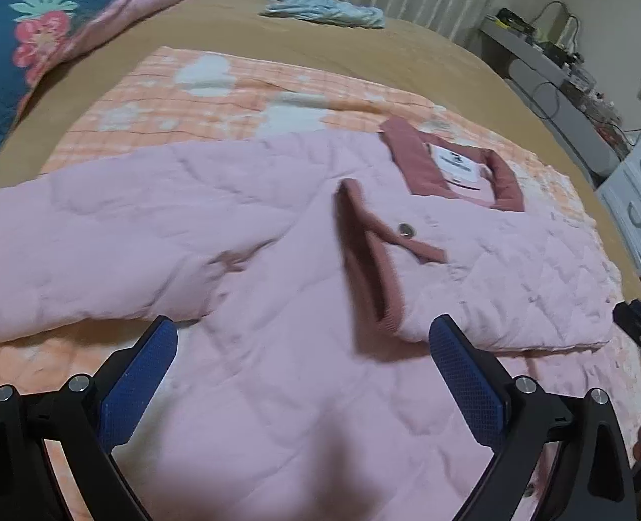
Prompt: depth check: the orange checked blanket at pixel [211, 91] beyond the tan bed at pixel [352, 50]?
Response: No.

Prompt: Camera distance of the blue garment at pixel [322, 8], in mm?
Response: 708 mm.

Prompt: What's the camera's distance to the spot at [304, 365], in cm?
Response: 18.7 cm.

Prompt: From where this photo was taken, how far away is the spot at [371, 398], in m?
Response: 0.188 m.

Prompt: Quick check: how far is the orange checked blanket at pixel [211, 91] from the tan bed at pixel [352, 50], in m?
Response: 0.431 m.

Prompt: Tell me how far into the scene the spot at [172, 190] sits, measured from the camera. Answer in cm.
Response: 22.8 cm.

